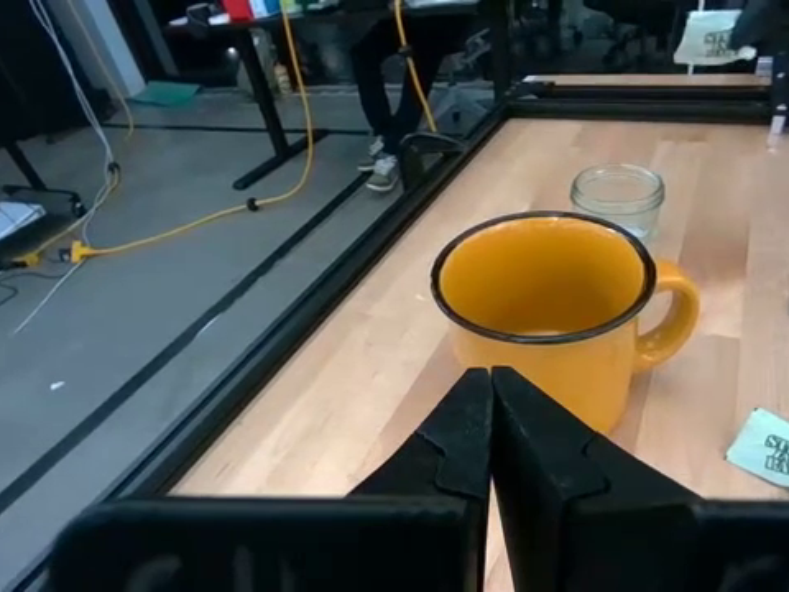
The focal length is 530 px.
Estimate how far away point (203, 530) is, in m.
0.036
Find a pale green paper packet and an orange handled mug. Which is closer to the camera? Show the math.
Pale green paper packet: pixel (775, 451), depth ≈ 26.9 cm
Orange handled mug: pixel (548, 278), depth ≈ 31.8 cm
Depths: 26.9 < 31.8
Closer to the camera: pale green paper packet
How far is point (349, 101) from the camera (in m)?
3.717
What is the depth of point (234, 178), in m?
3.062
